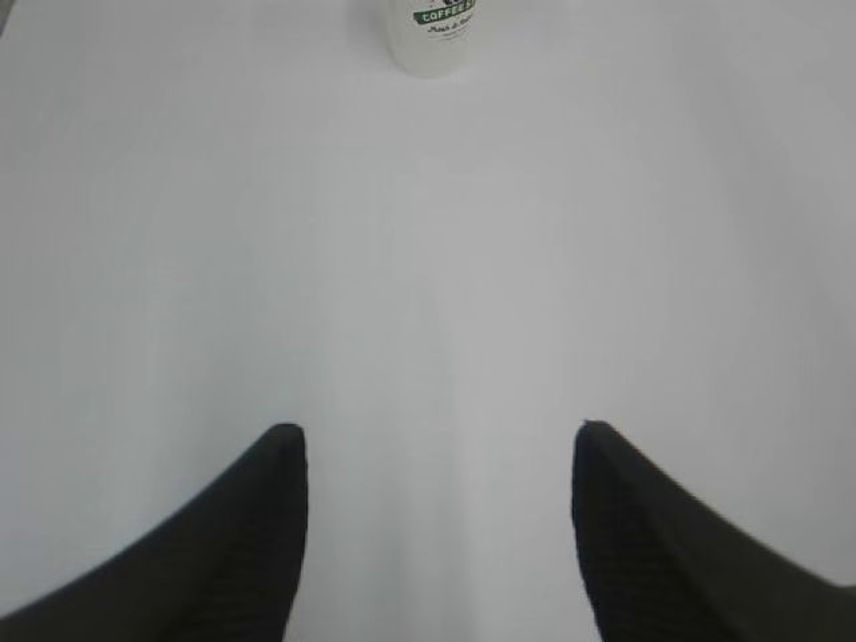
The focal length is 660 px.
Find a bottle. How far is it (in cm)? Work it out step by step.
Position in the image: (430, 30)
Endpoints: (389, 38), (467, 38)
Apparent span = 467 − 389 = 78 px
Physical span ≈ 5.6 cm
Distance from the camera = focal length × physical span ÷ apparent span = 660 × 5.6 ÷ 78 = 47.4 cm
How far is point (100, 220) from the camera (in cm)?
42.5
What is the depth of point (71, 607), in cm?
6.6
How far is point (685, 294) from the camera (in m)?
0.393
